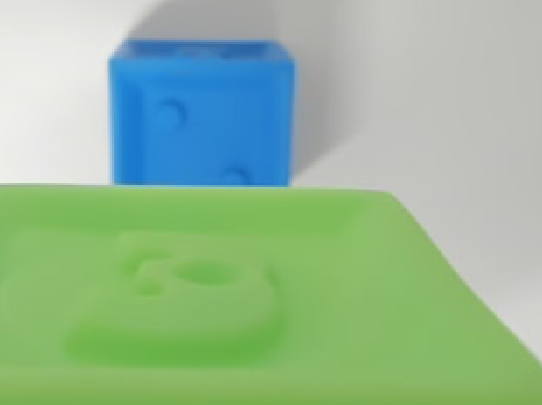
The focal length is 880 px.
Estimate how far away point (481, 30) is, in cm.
30.1
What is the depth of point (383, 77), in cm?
30.6
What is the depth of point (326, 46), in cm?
30.2
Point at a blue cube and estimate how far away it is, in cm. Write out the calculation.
Location: (201, 110)
Edge pixels: (112, 112), (291, 112)
Size in pixels = 291 - 112 = 179 px
Physical size ≈ 5.2 cm
Depth = focal length · physical size / size in pixels = 880 · 5.2 / 179 = 25.6 cm
